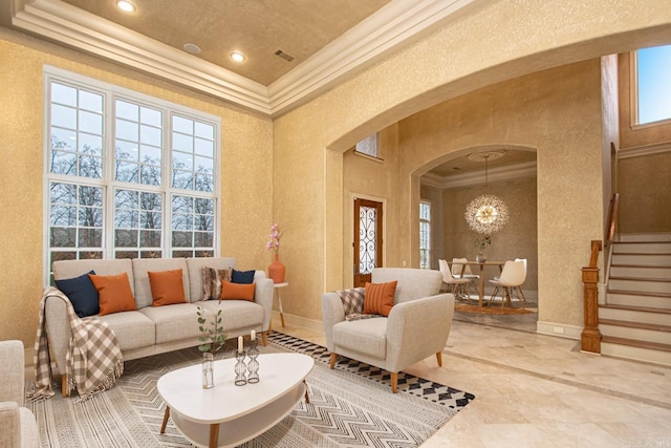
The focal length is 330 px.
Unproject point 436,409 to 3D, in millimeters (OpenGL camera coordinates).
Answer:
(735, -1349, -2393)

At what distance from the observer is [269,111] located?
5.39 meters

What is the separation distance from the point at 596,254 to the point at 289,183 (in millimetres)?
4186

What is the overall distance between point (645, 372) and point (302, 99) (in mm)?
5077

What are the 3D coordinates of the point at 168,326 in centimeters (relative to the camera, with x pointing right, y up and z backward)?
(-160, -98, -315)

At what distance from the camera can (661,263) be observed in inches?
187

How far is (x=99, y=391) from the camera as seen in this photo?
2.66m

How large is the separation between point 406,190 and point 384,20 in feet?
11.4

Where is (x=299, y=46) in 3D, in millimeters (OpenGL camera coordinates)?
(-461, 2258, -4195)

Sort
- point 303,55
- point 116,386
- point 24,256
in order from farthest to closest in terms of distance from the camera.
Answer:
point 303,55 > point 24,256 > point 116,386

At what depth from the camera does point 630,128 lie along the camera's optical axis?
6797mm

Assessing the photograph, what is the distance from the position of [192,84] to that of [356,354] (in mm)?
4073

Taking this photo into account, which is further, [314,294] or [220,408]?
[314,294]

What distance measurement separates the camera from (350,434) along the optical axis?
2.10 meters

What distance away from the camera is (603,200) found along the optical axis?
14.0 feet

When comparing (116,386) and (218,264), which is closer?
(116,386)

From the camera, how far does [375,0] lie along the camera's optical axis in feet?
11.1

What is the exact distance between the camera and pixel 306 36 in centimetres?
398

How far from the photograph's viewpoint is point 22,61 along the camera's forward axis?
11.2 feet

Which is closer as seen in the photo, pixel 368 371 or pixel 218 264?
pixel 368 371

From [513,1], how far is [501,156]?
5.46 m

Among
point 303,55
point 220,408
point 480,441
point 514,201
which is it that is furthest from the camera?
point 514,201

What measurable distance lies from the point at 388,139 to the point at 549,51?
12.5 feet
